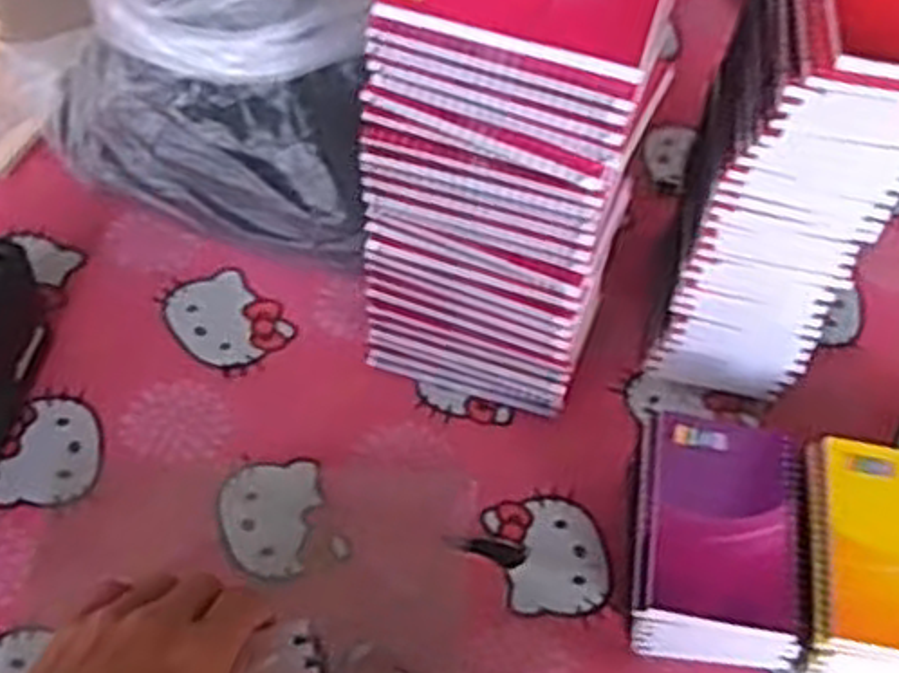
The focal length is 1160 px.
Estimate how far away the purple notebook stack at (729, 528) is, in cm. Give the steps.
Edge pixels: (717, 416), (717, 666)
True size: about 14.4 cm
Size in the image = 666 - 416 = 250 px
Distance = focal length * true size / size in the image = 1160 * 14.4 / 250 = 66.8 cm
